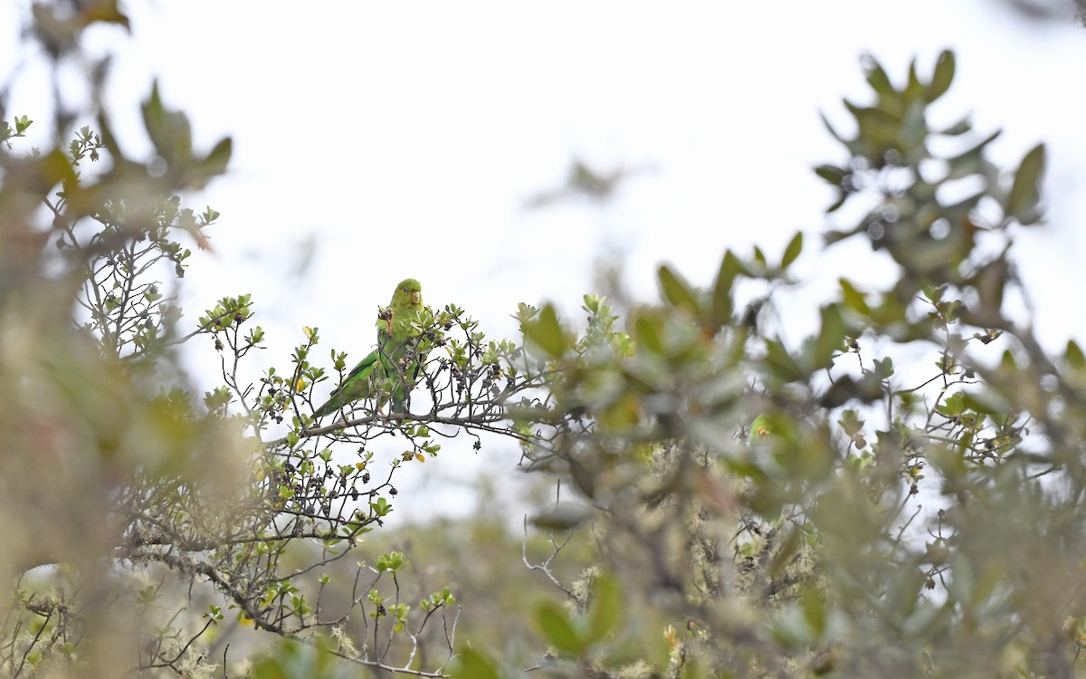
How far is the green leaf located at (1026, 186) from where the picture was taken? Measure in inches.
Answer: 31.5 inches
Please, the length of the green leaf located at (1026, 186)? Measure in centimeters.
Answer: 4.5 centimeters
